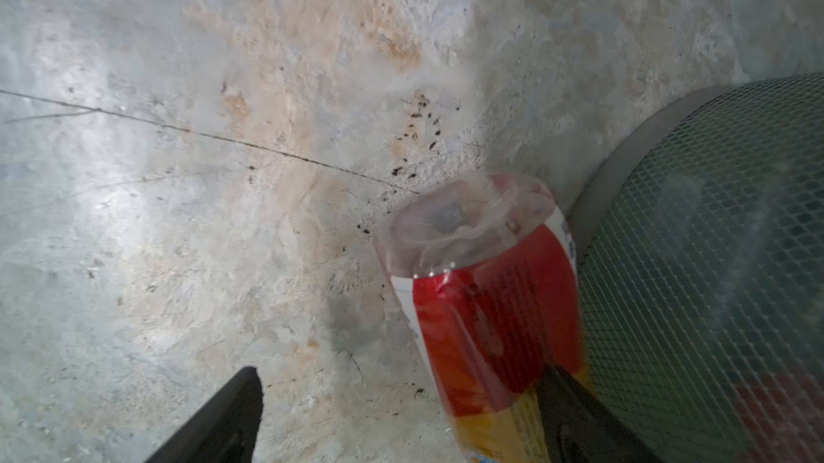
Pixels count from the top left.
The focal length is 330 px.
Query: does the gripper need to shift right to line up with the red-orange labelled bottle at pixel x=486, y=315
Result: yes
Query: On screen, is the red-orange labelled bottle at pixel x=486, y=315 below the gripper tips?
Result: no
